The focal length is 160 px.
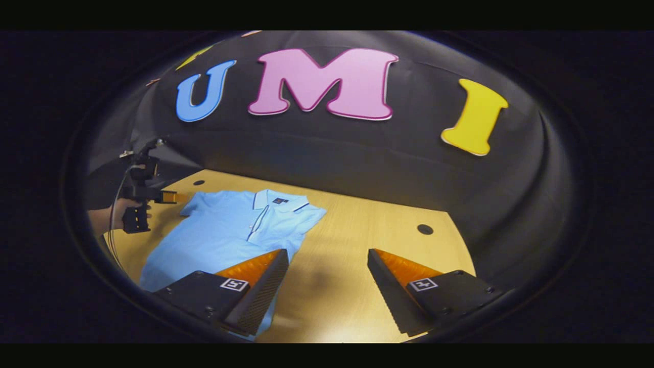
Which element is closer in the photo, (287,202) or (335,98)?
(335,98)

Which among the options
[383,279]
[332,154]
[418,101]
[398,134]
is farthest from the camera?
[332,154]

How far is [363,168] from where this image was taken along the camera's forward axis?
46.6 centimetres

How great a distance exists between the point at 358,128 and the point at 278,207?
1.128 feet

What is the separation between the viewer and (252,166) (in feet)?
1.887

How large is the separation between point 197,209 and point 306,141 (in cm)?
44.8

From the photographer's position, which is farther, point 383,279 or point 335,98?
point 335,98

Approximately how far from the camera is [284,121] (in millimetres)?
389

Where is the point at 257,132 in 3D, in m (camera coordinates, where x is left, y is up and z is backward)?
(0.233, 0.242, -0.435)

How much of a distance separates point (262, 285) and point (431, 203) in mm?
610

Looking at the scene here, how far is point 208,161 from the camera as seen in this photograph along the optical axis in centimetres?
60.0

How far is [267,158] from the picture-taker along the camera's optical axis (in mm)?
522

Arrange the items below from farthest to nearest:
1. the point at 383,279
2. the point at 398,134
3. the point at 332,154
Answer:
1. the point at 332,154
2. the point at 398,134
3. the point at 383,279

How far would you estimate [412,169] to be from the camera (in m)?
0.415

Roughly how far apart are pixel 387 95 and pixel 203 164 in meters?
0.918

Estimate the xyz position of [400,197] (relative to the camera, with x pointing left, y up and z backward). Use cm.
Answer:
(-26.4, -0.5, -51.7)

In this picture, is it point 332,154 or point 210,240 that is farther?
point 332,154

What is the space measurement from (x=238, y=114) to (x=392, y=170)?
1.816 feet

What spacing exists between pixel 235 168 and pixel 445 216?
3.125ft

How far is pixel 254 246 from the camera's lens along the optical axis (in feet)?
1.015

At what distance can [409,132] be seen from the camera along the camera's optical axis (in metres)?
0.331

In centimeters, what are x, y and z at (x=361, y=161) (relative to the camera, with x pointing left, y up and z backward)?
(-10.4, 11.8, -44.8)

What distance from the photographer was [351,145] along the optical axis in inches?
16.30
